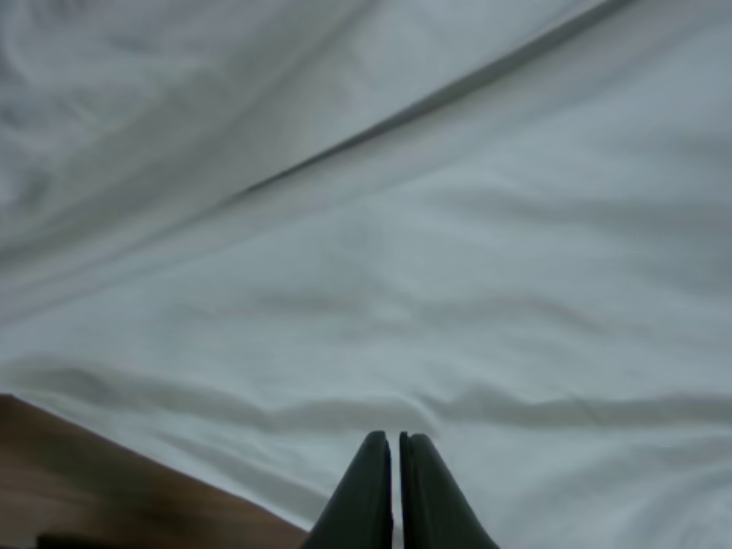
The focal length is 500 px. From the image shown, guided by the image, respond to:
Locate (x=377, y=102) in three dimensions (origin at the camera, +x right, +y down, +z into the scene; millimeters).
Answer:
(3, -44, 127)

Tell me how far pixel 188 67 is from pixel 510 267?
4.20 inches

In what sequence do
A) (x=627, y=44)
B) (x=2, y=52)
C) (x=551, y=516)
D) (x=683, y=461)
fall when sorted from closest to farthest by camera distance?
(x=627, y=44), (x=2, y=52), (x=683, y=461), (x=551, y=516)

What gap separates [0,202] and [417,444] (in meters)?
0.20

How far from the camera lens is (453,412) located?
0.20m

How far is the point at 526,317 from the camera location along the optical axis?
15.5 cm

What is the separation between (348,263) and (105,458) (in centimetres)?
28.4

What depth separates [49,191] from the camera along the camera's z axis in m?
0.19

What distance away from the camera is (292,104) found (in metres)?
0.14

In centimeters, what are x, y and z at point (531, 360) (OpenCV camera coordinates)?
(5.7, 2.9, 16.5)

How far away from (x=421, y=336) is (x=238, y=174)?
0.268ft

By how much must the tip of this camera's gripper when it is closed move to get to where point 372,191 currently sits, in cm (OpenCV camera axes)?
(-0.5, -5.9, 5.0)

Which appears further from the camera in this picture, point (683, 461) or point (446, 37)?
point (683, 461)

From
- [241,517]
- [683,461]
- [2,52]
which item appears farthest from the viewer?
[241,517]

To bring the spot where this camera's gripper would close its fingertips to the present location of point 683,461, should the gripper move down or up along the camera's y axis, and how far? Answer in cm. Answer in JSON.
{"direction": "down", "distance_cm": 3.6}

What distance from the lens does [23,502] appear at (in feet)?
1.63

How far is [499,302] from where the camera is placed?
0.15 metres

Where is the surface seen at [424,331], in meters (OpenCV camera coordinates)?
(0.021, 0.020, 0.174)

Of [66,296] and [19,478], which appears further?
[19,478]

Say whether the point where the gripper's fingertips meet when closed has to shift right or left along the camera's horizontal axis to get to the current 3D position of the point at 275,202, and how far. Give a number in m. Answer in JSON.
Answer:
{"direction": "left", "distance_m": 0.036}

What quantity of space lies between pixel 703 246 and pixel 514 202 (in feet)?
0.17

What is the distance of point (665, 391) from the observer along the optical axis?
15.4cm

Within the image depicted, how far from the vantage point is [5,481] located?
1.512ft

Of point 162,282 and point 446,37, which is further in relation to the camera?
point 162,282

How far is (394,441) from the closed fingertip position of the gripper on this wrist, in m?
0.13

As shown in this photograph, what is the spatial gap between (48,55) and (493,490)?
238 mm

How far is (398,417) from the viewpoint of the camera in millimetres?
207
